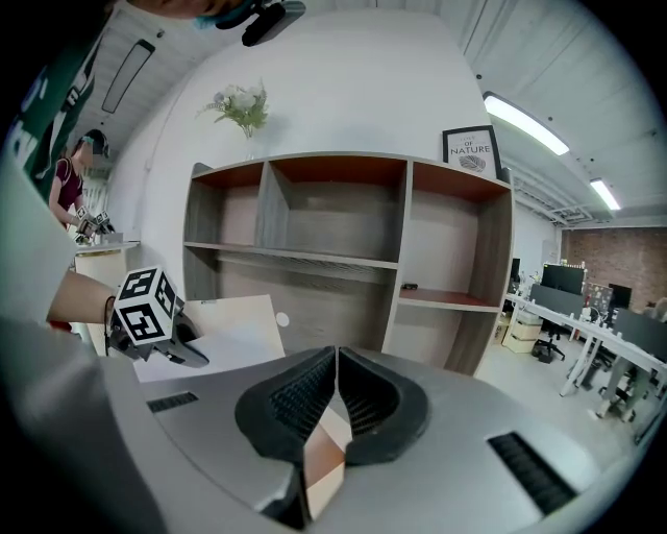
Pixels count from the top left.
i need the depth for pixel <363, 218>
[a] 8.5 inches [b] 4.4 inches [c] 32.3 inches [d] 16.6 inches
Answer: d
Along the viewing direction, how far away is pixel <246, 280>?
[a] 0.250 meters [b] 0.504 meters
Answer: b
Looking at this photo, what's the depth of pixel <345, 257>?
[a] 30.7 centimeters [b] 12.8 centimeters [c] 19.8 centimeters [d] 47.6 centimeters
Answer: a
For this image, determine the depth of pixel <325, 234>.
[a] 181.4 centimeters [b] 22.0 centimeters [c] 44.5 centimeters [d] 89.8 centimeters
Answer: c
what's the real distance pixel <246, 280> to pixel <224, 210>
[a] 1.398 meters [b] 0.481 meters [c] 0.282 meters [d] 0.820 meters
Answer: c
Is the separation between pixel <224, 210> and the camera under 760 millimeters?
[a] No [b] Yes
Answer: b
